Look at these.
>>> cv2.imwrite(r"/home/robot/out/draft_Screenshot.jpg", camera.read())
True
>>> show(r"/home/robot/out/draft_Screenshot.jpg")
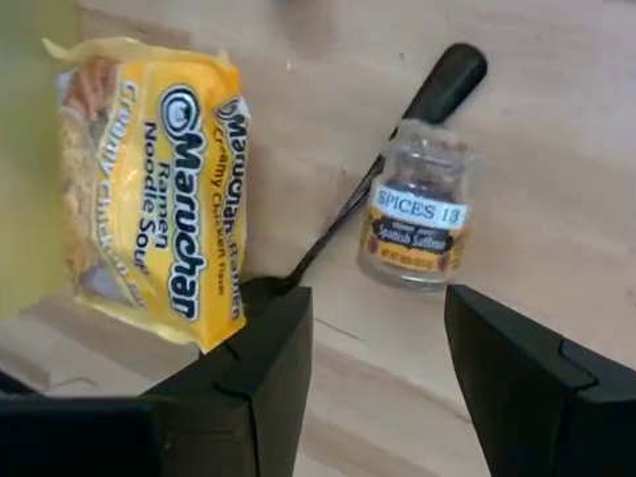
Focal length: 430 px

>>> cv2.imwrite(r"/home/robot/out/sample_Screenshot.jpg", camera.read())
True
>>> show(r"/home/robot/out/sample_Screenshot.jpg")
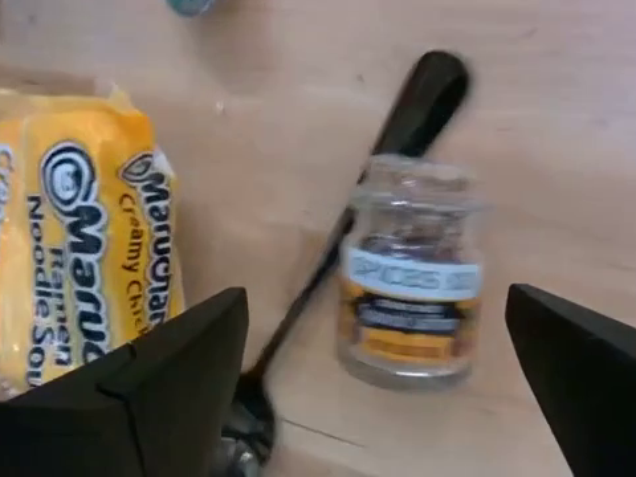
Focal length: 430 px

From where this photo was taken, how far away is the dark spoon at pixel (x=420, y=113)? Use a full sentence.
Measured from the camera, the dark spoon at pixel (x=420, y=113) is 13.2 cm away.
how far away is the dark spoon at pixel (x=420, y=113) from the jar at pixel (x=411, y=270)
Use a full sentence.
The real-world distance between the jar at pixel (x=411, y=270) and the dark spoon at pixel (x=420, y=113) is approximately 5.5 cm.
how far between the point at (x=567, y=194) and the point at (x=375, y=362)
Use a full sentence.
Going straight from the point at (x=567, y=194) to the point at (x=375, y=362) covers 7.6 cm.
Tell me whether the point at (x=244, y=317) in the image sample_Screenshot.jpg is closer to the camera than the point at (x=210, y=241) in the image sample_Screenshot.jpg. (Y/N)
Y
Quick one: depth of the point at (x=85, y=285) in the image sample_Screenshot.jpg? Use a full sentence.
As far as I can tell, the point at (x=85, y=285) in the image sample_Screenshot.jpg is 13.0 cm from the camera.
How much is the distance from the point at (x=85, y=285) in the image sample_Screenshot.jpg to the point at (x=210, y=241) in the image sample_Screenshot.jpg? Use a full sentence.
Measured point to point, the point at (x=85, y=285) in the image sample_Screenshot.jpg and the point at (x=210, y=241) in the image sample_Screenshot.jpg are 4.9 cm apart.
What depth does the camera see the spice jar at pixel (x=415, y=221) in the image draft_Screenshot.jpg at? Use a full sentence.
The estimated depth of the spice jar at pixel (x=415, y=221) in the image draft_Screenshot.jpg from the camera is 15.0 cm.
